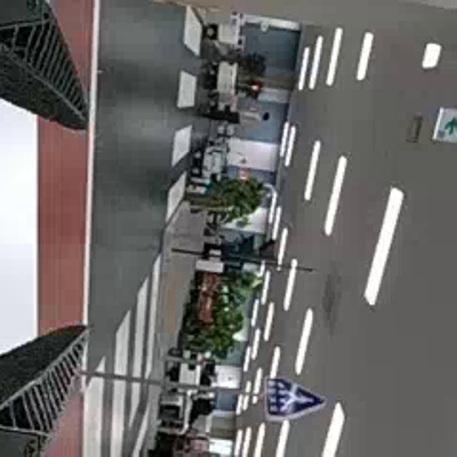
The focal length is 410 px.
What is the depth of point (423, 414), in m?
3.144
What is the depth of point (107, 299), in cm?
413.7
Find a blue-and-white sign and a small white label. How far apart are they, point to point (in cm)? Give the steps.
Blue-and-white sign: at (290, 402), depth ≈ 334.8 cm
Small white label: at (454, 122), depth ≈ 294.0 cm
Difference in the image plane ≈ 245.6 cm
Depth difference = 334.8 - 294.0 = 40.8 cm
Total distance = √(difference in the image plane² + depth difference²) = √(245.6² + 40.8²) = 249.0 cm
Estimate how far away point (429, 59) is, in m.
3.855
